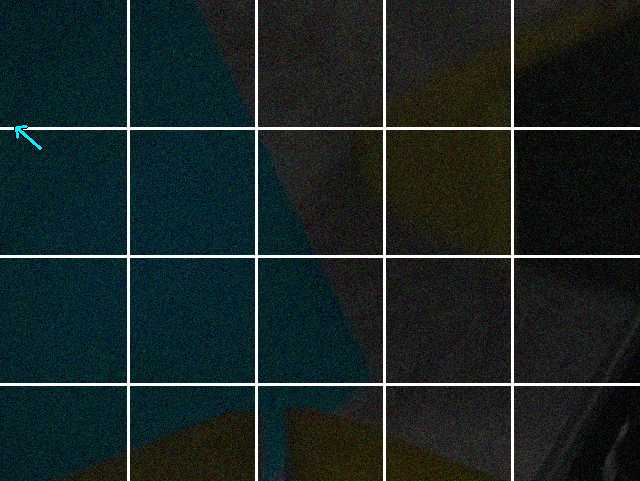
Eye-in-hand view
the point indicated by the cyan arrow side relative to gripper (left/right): Left.
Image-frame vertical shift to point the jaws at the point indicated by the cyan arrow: Up.
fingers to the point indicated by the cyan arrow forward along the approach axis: 61 millimeters.
